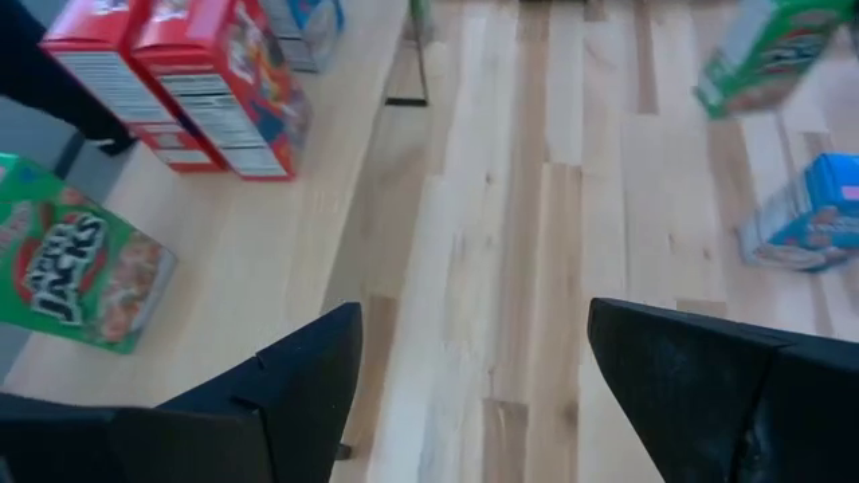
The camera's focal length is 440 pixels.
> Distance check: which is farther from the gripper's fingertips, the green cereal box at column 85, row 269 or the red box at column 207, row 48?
The green cereal box
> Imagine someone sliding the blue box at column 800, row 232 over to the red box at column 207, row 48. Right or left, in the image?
Left
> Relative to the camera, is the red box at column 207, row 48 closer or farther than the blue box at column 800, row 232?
Closer
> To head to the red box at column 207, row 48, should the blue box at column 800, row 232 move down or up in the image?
Up
